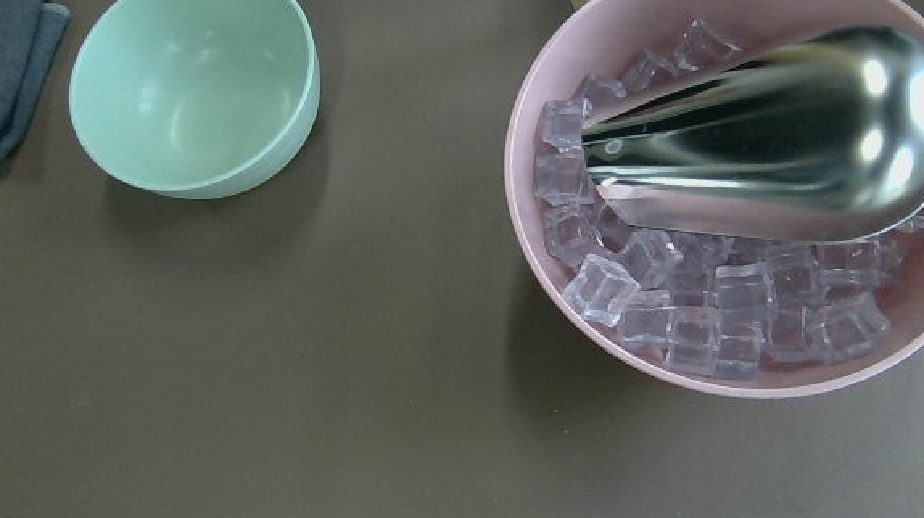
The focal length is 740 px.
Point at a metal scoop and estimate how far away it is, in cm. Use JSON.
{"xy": [821, 139], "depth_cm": 29.0}
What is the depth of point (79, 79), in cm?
39.5
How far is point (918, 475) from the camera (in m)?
0.355
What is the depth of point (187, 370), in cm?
40.5
